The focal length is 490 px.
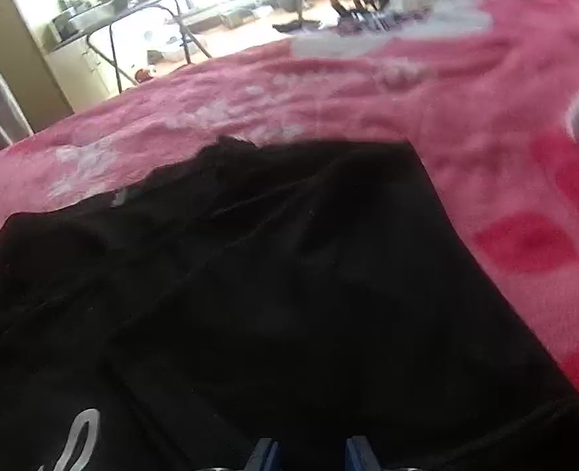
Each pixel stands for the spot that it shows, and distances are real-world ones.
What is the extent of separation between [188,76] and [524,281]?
0.397m

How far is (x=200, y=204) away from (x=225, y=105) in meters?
0.138

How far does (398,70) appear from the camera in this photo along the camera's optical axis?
355 millimetres

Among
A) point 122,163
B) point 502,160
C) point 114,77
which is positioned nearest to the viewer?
point 502,160

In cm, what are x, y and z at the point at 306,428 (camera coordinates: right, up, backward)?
(0.5, -6.4, -15.9)

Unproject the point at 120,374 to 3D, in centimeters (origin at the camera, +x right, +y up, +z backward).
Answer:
(-7.5, -5.9, -20.5)

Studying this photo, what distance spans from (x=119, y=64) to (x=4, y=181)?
1.875m

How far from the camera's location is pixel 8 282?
1.015 ft

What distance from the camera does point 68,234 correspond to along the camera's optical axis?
322mm

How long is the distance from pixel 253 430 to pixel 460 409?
71 mm

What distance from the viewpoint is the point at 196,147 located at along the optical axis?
352 millimetres

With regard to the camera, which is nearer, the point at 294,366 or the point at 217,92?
the point at 294,366

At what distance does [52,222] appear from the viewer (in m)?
0.343

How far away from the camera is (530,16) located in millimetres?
394

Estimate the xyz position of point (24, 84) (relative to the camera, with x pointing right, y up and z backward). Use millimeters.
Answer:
(-978, 606, -1628)

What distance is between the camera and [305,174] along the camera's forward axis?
277 mm

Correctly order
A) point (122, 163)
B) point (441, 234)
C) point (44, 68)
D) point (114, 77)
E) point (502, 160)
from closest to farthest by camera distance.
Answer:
1. point (441, 234)
2. point (502, 160)
3. point (122, 163)
4. point (44, 68)
5. point (114, 77)

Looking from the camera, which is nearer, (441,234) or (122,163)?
(441,234)

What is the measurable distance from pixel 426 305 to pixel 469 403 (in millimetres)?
46

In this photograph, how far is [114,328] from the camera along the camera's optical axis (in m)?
0.231

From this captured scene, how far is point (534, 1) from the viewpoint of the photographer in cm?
42.9

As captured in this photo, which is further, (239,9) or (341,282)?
(239,9)

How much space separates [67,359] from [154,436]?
0.080 metres
